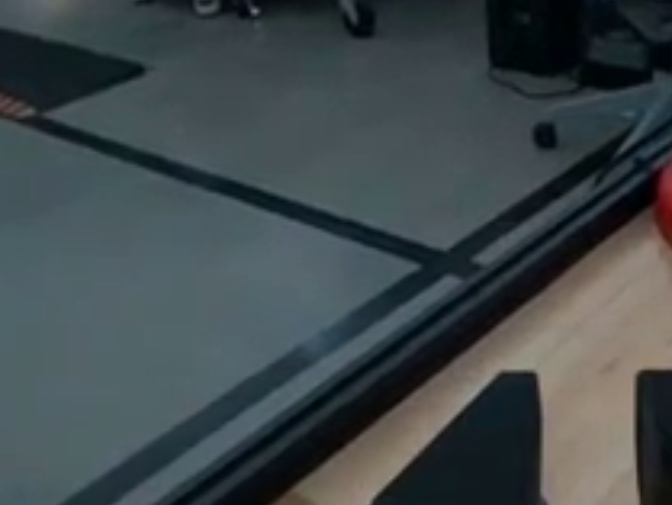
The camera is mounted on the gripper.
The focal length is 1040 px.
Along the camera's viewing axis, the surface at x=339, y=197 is 2.7 m out.
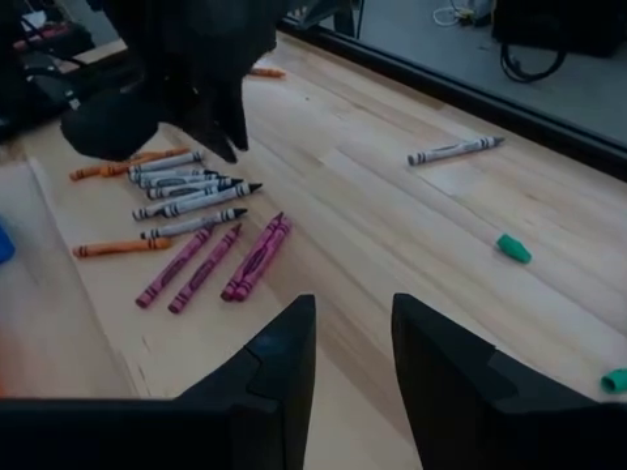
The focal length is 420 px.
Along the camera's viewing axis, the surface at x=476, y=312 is 0.3 m out.
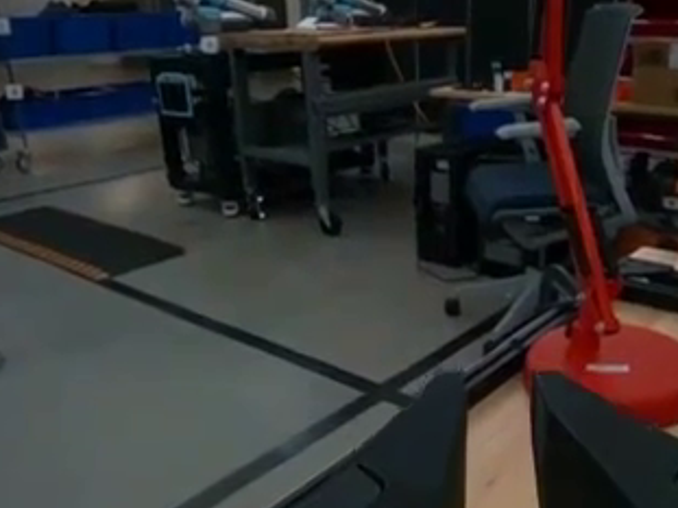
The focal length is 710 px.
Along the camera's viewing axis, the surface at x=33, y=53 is 5.5 m out.
